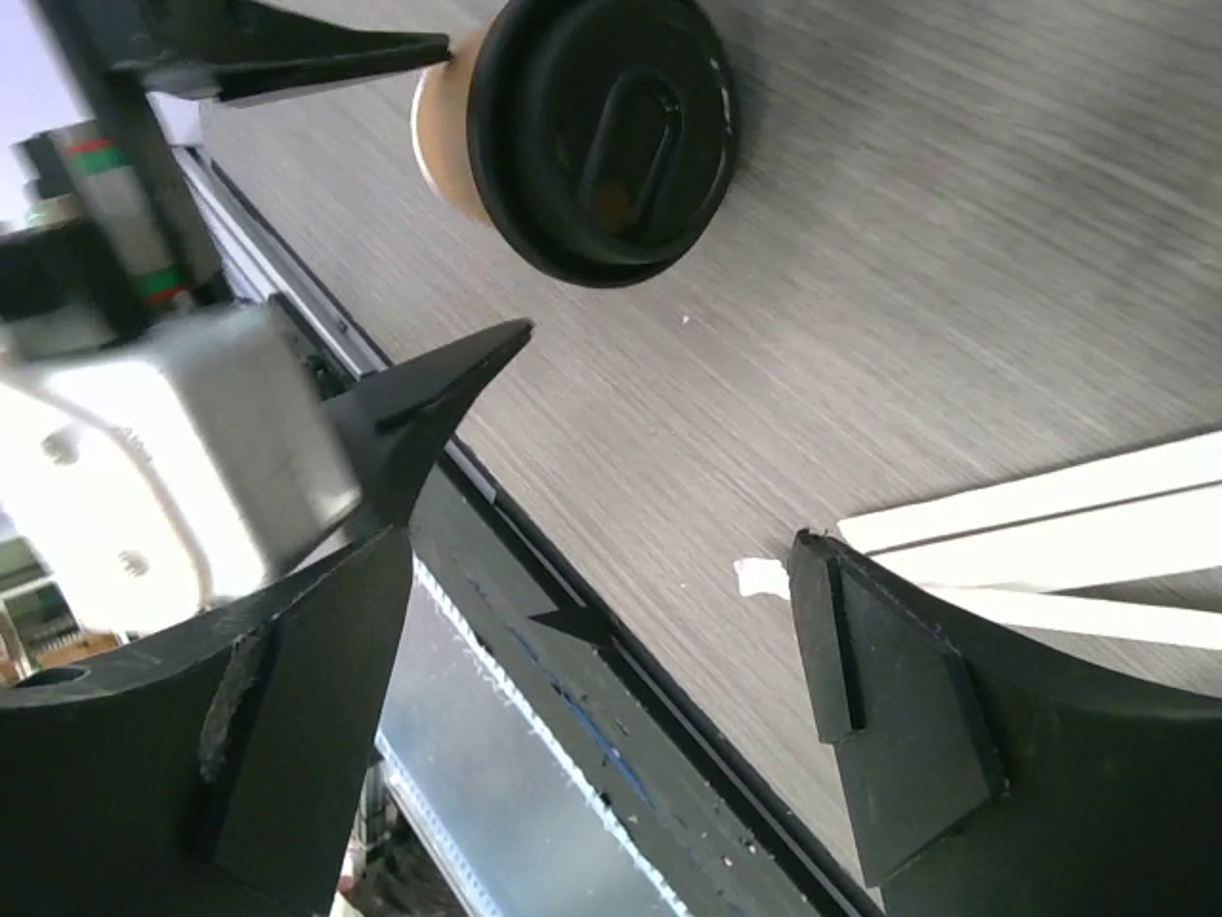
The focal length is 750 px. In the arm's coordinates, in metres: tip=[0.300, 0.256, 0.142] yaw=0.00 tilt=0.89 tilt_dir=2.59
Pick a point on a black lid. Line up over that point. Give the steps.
Black lid: at (604, 106)
Where the gripper would land: (906, 392)
Gap right in the picture ≈ -0.068 m
Gap up in the picture ≈ 0.079 m
Picture right, in the arm's axes = (cos(yaw), sin(yaw)) = (cos(0.00), sin(0.00)) = (1.000, 0.000)
Picture up, in the arm's axes = (-sin(yaw), cos(yaw)) = (0.000, 1.000)
Move = gap right × picture right + gap up × picture up = -0.068 × (1.000, 0.000) + 0.079 × (0.000, 1.000) = (-0.068, 0.079) m
Goal = tip + move = (0.300, 0.256) + (-0.068, 0.079) = (0.232, 0.335) m
Length of the move = √((-0.068)² + 0.079²) = 0.104 m
Already lined up (within 0.02 m)? 0.104 ≥ 0.02, so no
